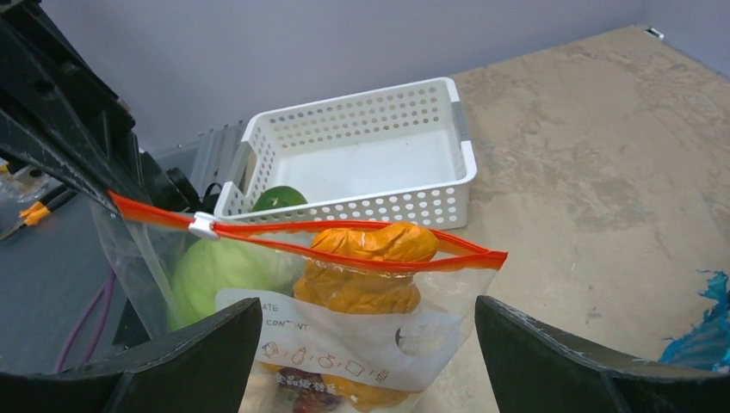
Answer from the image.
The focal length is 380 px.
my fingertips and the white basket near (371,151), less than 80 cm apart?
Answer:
yes
